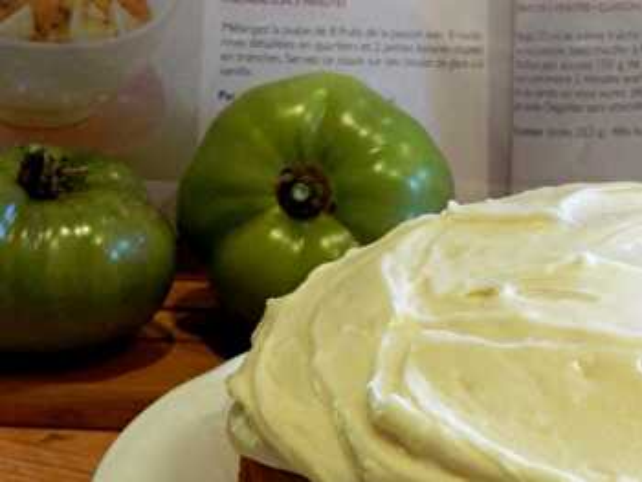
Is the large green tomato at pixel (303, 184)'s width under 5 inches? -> yes
